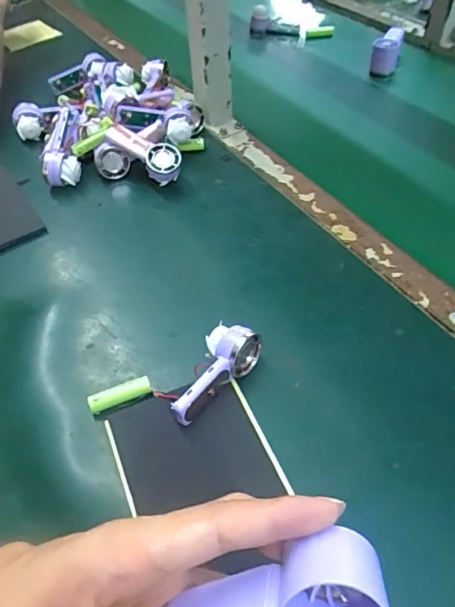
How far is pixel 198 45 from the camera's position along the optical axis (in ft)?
2.067

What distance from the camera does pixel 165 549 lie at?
0.183 m

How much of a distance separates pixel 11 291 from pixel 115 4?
100.9 centimetres

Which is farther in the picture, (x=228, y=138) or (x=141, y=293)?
(x=228, y=138)

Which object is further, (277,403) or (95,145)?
(95,145)

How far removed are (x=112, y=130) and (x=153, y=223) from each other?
0.134 meters

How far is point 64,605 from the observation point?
17.9 centimetres

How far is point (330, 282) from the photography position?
48.0 cm

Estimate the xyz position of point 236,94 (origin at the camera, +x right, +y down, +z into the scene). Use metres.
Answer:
(0.015, -0.364, 0.848)

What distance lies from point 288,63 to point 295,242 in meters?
0.493

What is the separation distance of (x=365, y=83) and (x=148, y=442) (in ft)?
2.185

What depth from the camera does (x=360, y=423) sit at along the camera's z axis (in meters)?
0.378

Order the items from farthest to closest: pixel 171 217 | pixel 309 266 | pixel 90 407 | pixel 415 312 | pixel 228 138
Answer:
pixel 228 138 → pixel 171 217 → pixel 309 266 → pixel 415 312 → pixel 90 407

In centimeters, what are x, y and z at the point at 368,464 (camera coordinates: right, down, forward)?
(10.4, 11.8, 35.7)

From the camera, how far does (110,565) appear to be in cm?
18.2

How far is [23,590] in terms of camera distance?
0.610ft

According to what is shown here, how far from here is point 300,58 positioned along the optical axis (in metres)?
0.861

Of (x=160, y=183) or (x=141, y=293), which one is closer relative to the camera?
(x=141, y=293)

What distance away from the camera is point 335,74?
0.804 m

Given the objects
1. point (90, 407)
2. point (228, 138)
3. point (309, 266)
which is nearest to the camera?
point (90, 407)

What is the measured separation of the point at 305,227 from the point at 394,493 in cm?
29.4

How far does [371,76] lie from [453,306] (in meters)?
0.490

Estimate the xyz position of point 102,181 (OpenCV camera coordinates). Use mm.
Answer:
(-160, -156, 623)
